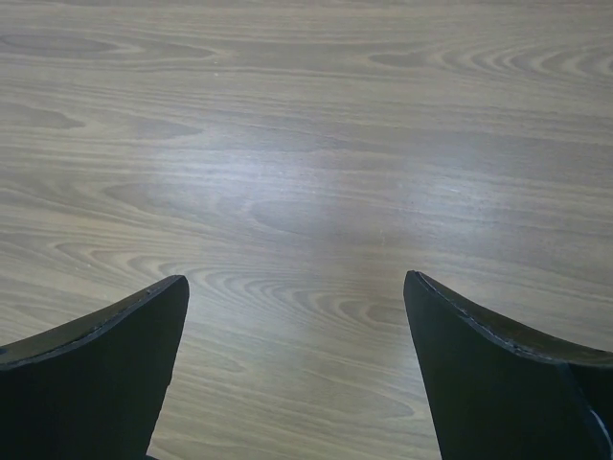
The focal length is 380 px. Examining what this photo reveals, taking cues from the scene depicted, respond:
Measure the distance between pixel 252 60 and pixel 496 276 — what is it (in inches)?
10.91

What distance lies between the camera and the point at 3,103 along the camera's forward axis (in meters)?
0.408

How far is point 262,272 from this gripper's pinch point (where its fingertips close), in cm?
19.4

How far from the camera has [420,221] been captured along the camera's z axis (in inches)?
12.09

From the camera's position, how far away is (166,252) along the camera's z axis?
1.190ft

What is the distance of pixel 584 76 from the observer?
0.278 m

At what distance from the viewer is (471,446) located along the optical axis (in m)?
0.090

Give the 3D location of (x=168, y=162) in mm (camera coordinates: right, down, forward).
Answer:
(-134, -67, 361)

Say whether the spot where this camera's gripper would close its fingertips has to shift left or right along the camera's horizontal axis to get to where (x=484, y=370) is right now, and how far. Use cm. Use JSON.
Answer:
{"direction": "right", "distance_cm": 4.4}

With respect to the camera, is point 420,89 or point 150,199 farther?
point 150,199

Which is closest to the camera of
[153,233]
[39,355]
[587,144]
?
[39,355]

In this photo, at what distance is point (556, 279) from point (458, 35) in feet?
0.671

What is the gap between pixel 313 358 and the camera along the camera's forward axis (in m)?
0.330

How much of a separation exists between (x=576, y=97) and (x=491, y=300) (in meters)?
0.165

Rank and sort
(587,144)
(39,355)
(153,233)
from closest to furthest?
1. (39,355)
2. (587,144)
3. (153,233)

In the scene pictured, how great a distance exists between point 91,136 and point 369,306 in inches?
12.64

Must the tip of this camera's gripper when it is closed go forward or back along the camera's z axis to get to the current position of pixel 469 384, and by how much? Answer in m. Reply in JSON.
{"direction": "back", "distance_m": 0.059}

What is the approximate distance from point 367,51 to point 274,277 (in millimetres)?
209

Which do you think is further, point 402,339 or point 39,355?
point 402,339

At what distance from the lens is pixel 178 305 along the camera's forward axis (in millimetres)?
138

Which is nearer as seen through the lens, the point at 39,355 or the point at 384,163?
the point at 39,355

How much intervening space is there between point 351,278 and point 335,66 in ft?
0.593

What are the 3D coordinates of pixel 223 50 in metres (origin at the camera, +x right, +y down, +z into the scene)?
(-0.078, -0.168, 0.346)

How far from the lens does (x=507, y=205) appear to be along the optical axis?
29.2cm

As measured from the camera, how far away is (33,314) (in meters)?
0.402

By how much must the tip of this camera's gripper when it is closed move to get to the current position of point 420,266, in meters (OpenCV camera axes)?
(0.097, 0.009, 0.158)

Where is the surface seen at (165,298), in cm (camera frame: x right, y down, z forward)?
(-4.8, 2.2, 12.5)
